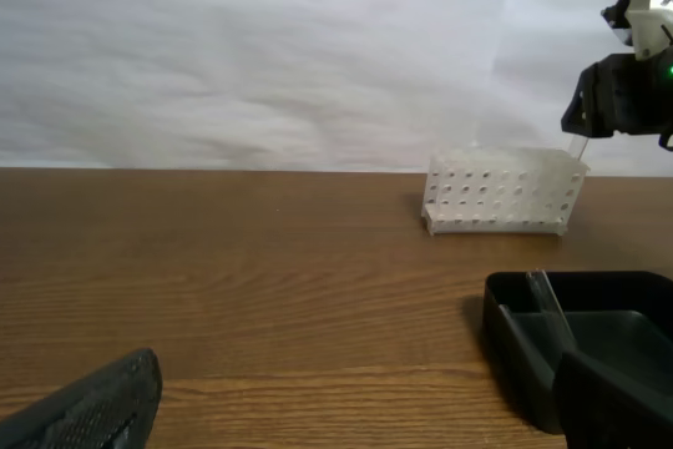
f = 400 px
Distance of the tray at (520, 337) from the lens? 29.7 cm.
Could you work out how far sideways the hand needs to shift to line up with the tray at (520, 337)? 11.7 cm right.
